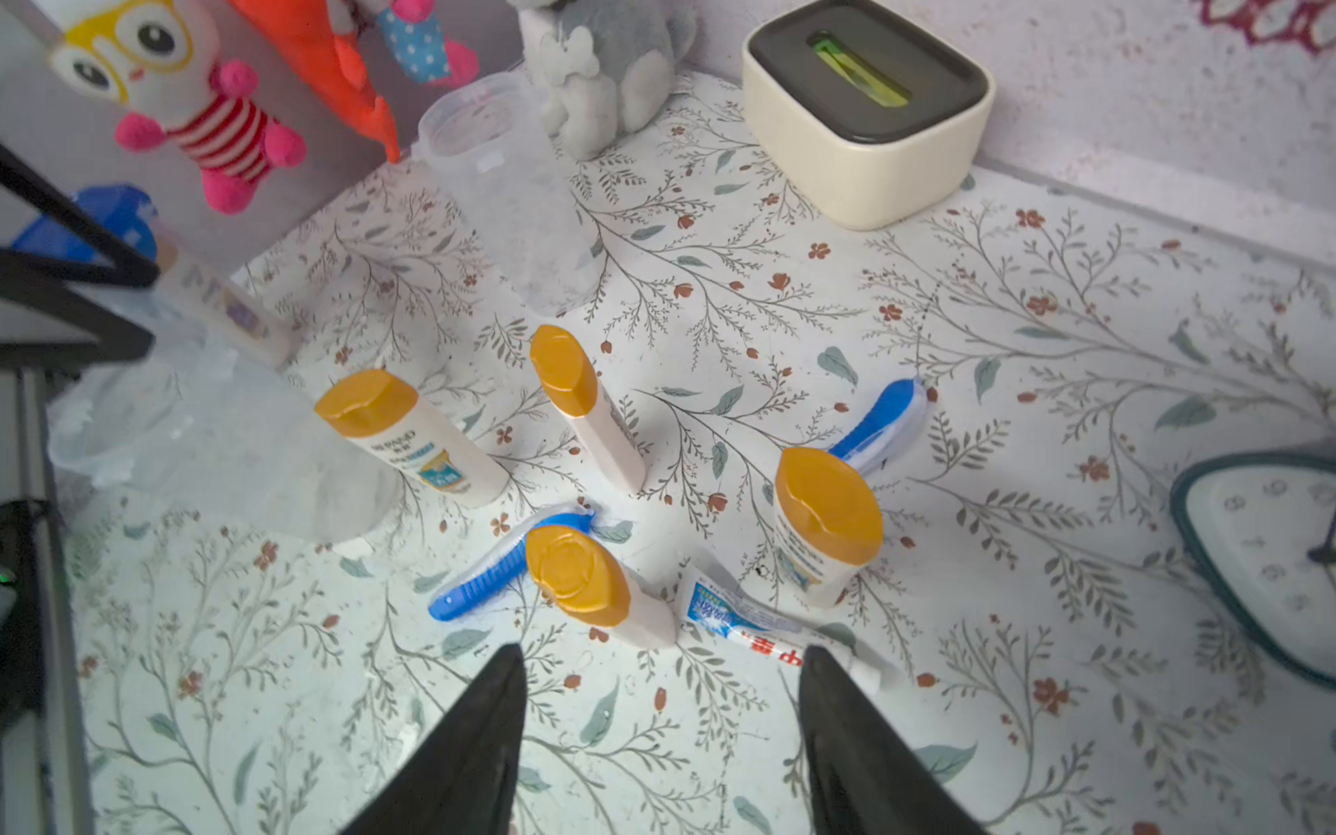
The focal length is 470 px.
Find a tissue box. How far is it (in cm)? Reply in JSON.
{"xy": [870, 106], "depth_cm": 32.5}
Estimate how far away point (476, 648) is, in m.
0.274
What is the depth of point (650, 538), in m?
0.284
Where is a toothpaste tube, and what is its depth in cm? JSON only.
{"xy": [730, 616], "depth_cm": 23.8}
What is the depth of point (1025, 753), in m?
0.204
